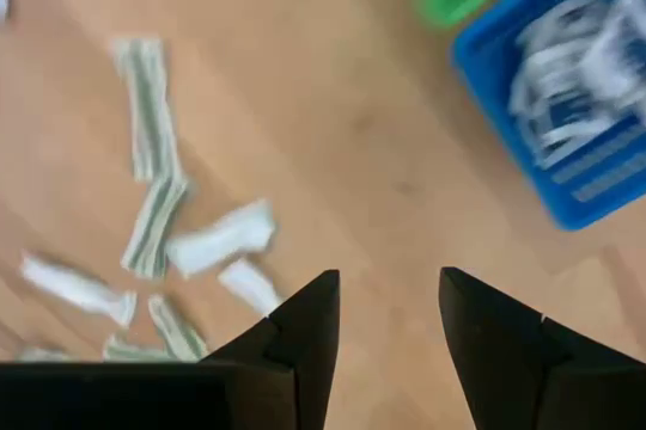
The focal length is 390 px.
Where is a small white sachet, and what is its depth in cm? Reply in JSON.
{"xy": [58, 280], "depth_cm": 29.5}
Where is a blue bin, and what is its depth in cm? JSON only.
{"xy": [616, 169], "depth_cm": 20.1}
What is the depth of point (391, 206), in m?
0.257
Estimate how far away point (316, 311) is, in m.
0.076
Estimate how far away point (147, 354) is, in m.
0.316
